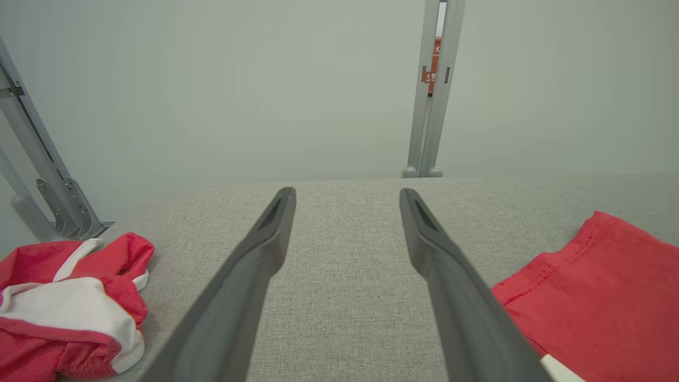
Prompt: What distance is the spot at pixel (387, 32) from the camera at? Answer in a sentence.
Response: I'd say 56.2 centimeters.

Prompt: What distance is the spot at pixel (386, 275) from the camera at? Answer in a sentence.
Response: I'd say 23.8 centimeters.

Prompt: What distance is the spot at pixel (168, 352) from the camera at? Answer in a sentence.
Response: I'd say 4.9 centimeters.

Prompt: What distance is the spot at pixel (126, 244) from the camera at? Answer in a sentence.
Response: I'd say 25.2 centimeters.

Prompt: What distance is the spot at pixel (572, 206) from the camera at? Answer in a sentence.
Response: I'd say 32.7 centimeters.

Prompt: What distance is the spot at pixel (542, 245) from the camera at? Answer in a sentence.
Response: I'd say 26.5 centimeters.

